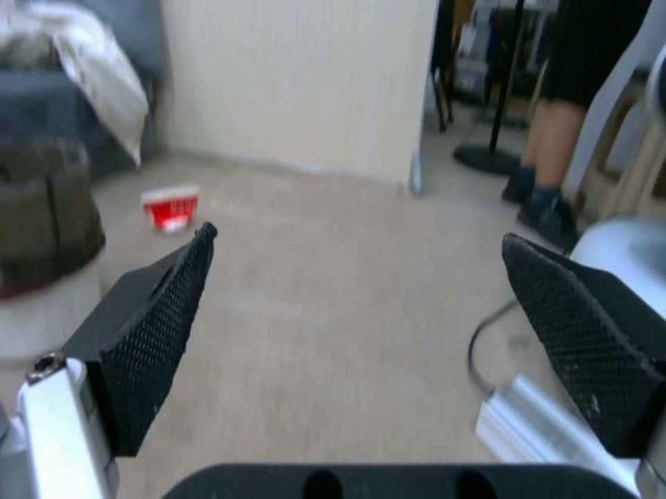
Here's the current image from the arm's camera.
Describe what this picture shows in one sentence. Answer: Two dark gripper fingers frame a blurry view of a beige floor with a small item lying on it, a pale panel behind, and a person's legs in the background.
Camera-to-point at (46, 243) range? Reply in plain English. Answer: About 0.556 metres.
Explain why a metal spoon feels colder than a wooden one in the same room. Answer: Metal conducts heat away from your hand faster than wood does.
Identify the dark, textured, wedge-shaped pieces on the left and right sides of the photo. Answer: They are the fingers of a gripper.
